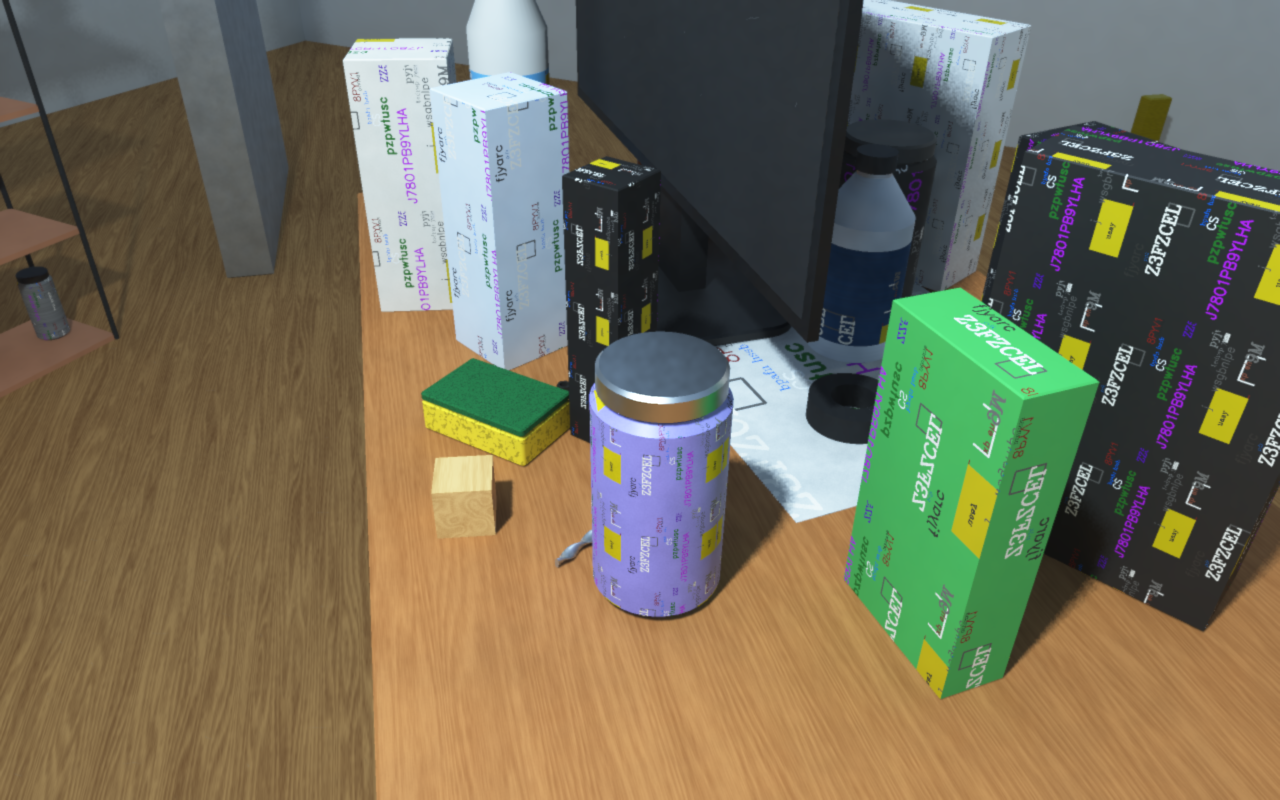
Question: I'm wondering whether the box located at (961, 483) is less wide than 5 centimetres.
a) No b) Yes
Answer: a) No

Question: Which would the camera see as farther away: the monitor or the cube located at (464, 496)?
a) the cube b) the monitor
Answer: b) the monitor

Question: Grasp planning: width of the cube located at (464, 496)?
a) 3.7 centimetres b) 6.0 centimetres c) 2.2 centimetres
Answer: a) 3.7 centimetres

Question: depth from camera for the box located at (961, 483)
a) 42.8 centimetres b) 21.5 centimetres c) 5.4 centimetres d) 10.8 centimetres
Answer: a) 42.8 centimetres

